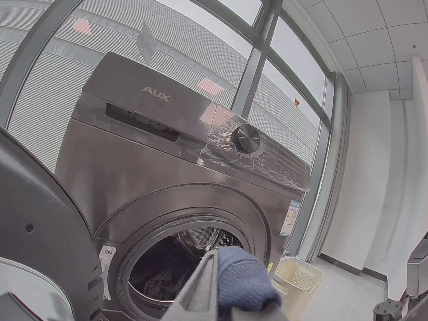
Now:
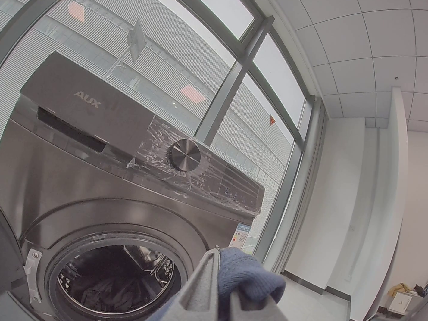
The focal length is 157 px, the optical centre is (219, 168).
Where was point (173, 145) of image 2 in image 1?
[237, 130]
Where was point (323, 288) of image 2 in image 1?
[360, 269]
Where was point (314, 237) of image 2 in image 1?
[348, 218]
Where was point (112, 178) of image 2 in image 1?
[187, 164]
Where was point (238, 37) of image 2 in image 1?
[250, 24]
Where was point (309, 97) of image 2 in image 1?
[330, 75]
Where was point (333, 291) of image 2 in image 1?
[370, 272]
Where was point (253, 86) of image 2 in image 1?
[272, 71]
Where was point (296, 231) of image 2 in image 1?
[330, 212]
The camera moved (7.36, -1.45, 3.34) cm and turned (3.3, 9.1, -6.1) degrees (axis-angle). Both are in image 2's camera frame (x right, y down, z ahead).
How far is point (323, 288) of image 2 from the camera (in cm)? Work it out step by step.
Same point in image 1: (360, 269)
Lens distortion: too large to triangulate
Depth ~ 161.7 cm
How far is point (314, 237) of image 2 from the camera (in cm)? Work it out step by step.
Same point in image 1: (348, 218)
Lens distortion: too large to triangulate
Depth ~ 202.8 cm
